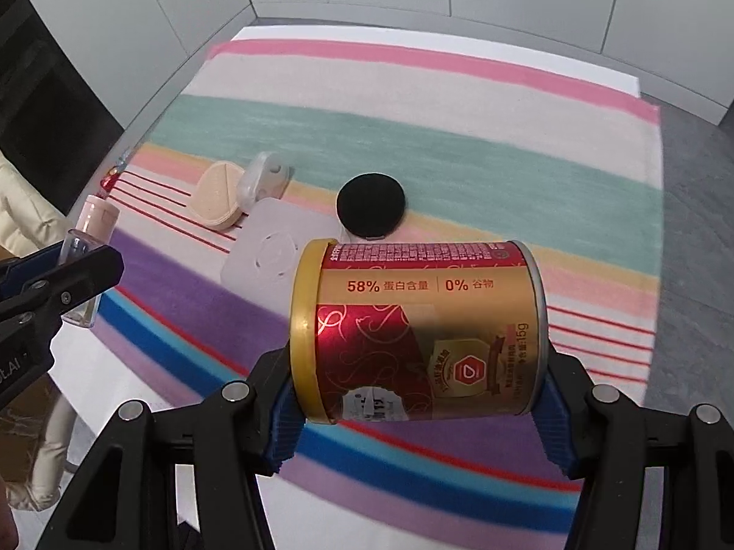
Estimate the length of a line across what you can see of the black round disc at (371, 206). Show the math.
Real size ≈ 5.4 cm
Edge pixels: (336, 206), (405, 206)
Size in the image = 405 − 336 = 69 px
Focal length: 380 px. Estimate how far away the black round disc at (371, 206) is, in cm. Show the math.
Depth = focal length × real size ÷ size in the image = 380 × 5.4 ÷ 69 = 29.7 cm
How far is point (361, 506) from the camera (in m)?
0.189
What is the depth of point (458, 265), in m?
0.097
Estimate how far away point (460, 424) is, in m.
0.211
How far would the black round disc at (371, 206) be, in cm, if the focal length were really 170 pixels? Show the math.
Depth = focal length × real size ÷ size in the image = 170 × 5.4 ÷ 69 = 13.3 cm
